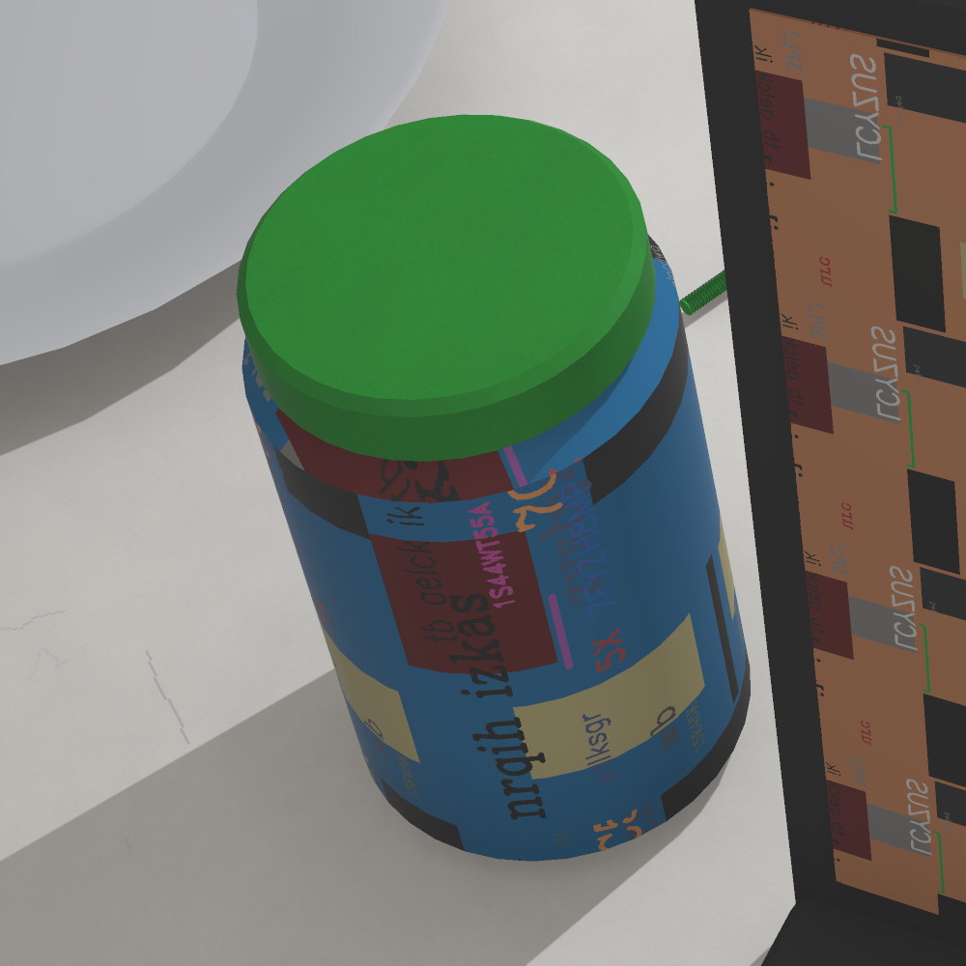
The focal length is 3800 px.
Prompt: What distance is pixel <493, 724> from the camera at? A rough figure will do.
Response: 26 inches

Prompt: Between pixel <728, 366> and the jar at <497, 483>, what's closest to the camera?
Response: the jar at <497, 483>

Prompt: Estimate the distance from the camera to pixel <239, 883>. A rough figure will do.
Response: 28 inches

Prompt: What is the distance between pixel <493, 724> and pixel <539, 403>, measured point to point? A rough figure will do.
Response: 3 inches

